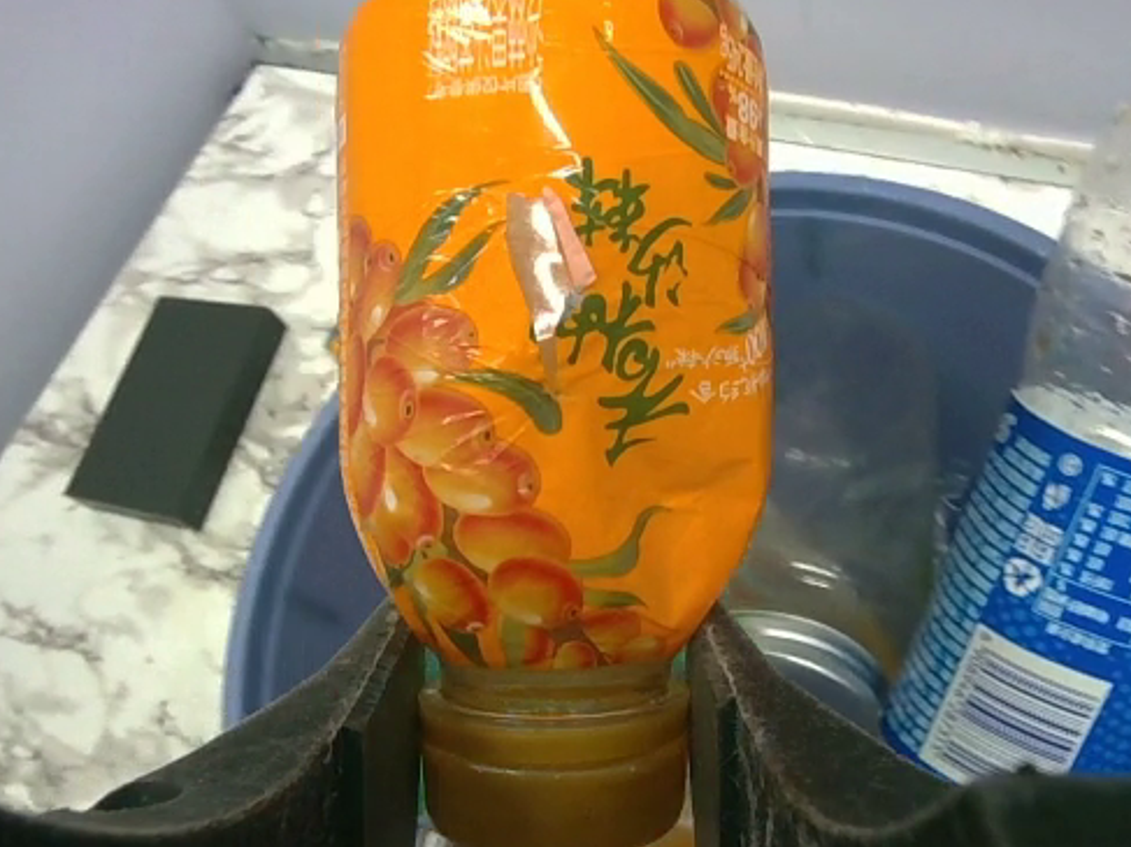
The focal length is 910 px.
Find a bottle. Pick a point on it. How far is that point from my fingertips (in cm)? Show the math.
Where the fingertips would meet: at (570, 620), depth ≈ 14.9 cm
Bottle: at (556, 221), depth ≈ 10.2 cm
Forward = object depth - fingertip depth = 10.2 - 14.9 = -4.7 cm
Right of the fingertips ≈ 0.0 cm
Down from the fingertips ≈ -5.1 cm
Distance = √(forward² + right² + down²) = √((-4.7)² + 0.0² + (-5.1)²) = 6.9 cm
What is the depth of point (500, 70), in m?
0.101
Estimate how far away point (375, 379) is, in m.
0.110
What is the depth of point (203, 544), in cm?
59.3
